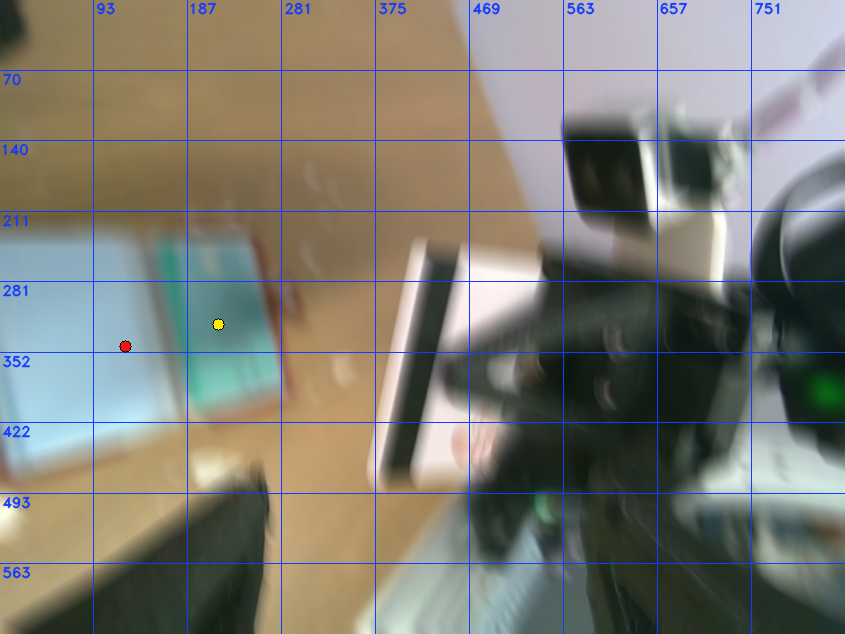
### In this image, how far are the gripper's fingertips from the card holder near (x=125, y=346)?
20.0 centimetres

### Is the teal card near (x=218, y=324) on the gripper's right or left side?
left

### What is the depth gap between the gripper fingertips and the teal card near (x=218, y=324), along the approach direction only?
18.0 centimetres

